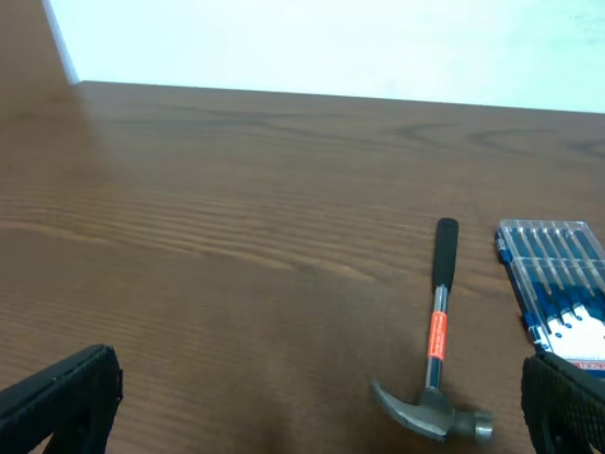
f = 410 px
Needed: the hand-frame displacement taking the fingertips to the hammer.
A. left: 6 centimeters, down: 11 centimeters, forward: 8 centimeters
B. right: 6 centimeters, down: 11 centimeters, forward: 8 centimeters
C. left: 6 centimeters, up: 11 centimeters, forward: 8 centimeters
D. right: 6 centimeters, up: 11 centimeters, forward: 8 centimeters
B. right: 6 centimeters, down: 11 centimeters, forward: 8 centimeters

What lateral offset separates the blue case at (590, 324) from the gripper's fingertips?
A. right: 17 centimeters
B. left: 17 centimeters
A. right: 17 centimeters

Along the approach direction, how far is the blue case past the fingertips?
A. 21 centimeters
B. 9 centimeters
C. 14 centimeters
C. 14 centimeters

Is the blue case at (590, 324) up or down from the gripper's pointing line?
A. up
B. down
B. down

